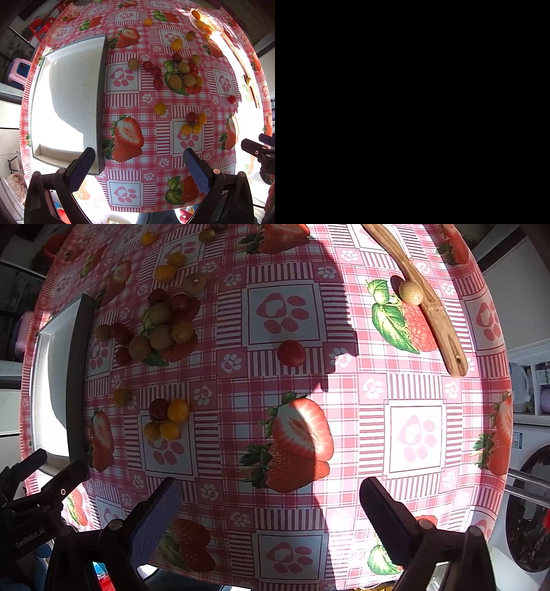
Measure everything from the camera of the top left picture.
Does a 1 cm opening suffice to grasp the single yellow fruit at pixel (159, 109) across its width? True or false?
false
